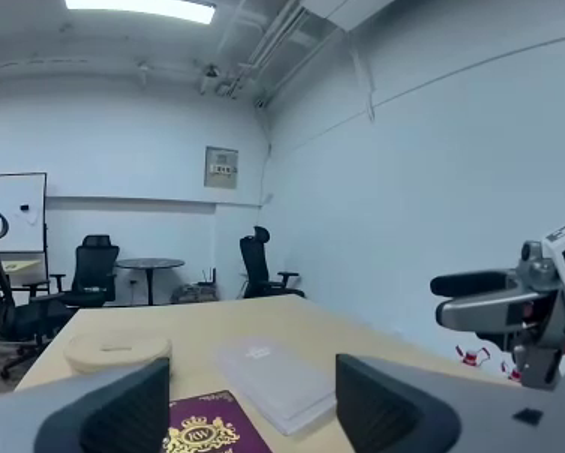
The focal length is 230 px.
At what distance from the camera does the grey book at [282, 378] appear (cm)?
36.9 centimetres
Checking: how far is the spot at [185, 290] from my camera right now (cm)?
247.0 centimetres
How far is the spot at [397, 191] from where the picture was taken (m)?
1.546 metres
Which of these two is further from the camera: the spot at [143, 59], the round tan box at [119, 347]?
The spot at [143, 59]
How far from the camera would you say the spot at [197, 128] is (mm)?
2717 millimetres
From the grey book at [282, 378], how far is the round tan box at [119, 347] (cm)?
33.2 centimetres
